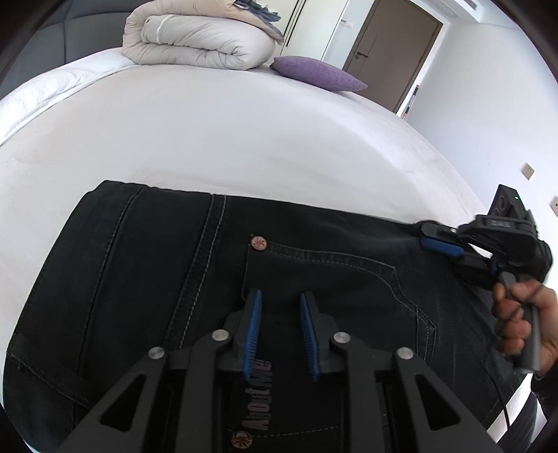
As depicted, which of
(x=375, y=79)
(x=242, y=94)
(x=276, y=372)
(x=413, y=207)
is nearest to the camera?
(x=276, y=372)

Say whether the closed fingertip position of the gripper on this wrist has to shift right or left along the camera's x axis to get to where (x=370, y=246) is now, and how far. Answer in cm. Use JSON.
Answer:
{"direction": "right", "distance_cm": 7.2}

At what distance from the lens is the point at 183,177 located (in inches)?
7.21

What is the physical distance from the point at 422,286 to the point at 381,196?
0.463ft

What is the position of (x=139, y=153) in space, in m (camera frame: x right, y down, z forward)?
(-0.154, -0.096, 0.188)

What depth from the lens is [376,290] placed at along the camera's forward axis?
0.456 ft

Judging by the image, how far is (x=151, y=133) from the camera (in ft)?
0.709

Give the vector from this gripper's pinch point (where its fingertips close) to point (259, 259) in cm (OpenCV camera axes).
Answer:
(-1.1, -2.4, -0.7)

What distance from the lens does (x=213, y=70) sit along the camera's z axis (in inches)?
19.63

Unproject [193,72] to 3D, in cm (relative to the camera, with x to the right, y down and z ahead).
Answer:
(-25.0, -49.0, 45.1)

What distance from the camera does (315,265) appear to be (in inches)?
5.24

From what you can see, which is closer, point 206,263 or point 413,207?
point 206,263

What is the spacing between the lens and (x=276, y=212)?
147 mm

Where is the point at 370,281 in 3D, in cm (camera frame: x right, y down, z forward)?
(6.5, 2.9, 14.1)

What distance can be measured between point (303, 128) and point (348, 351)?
34.9 centimetres

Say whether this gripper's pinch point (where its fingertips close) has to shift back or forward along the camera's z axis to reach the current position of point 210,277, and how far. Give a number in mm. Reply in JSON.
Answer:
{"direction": "back", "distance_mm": 25}

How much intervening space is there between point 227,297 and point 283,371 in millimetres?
48

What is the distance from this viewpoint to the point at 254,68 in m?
0.674

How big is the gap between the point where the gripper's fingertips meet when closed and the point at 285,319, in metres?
0.021

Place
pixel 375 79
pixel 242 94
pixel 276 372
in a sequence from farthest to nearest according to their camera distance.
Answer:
pixel 375 79 > pixel 242 94 > pixel 276 372

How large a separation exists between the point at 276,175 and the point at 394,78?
9.299 feet

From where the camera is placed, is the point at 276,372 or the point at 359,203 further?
the point at 359,203

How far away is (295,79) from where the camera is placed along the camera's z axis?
71.9 cm

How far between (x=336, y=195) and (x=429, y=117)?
246.6 cm

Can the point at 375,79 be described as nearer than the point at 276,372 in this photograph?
No

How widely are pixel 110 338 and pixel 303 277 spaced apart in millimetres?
111

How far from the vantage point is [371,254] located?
6.07 inches
